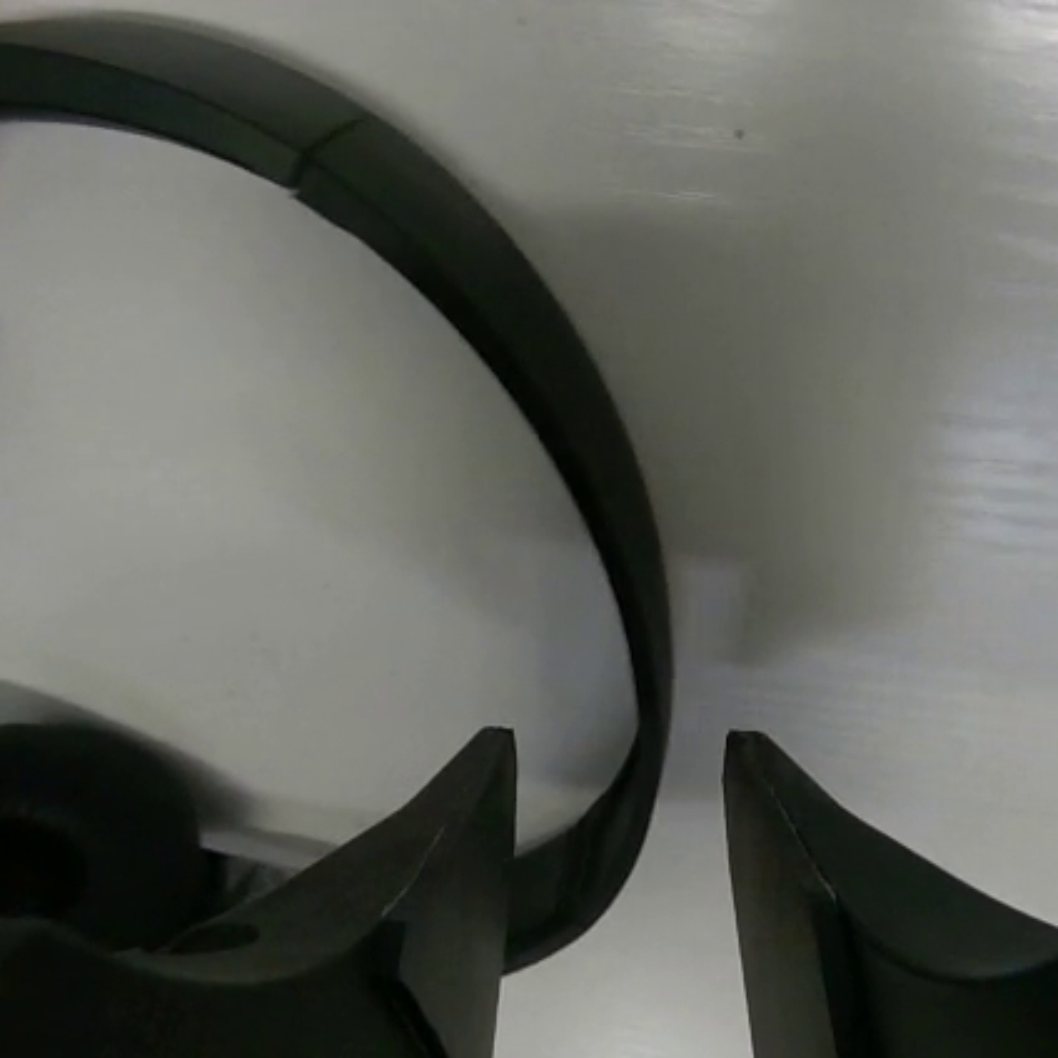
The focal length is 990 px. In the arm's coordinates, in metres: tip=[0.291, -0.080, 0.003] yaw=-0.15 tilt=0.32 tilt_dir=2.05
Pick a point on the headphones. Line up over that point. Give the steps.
Headphones: at (195, 88)
Where the gripper would land: (626, 724)
Error right in the image ≈ -0.048 m
Error up in the image ≈ 0.089 m
Image right, in the arm's axes = (cos(yaw), sin(yaw)) = (cos(-0.15), sin(-0.15)) = (0.989, -0.149)
Image up, in the arm's axes = (-sin(yaw), cos(yaw)) = (0.149, 0.989)
Move = error right × image right + error up × image up = -0.048 × (0.989, -0.149) + 0.089 × (0.149, 0.989) = (-0.034, 0.095) m
New position = tip + move = (0.291, -0.080) + (-0.034, 0.095) = (0.257, 0.015) m
Distance to move = √((-0.034)² + 0.095²) = 0.101 m
Already lined up (within 0.02 m)? 0.101 ≥ 0.02, so no
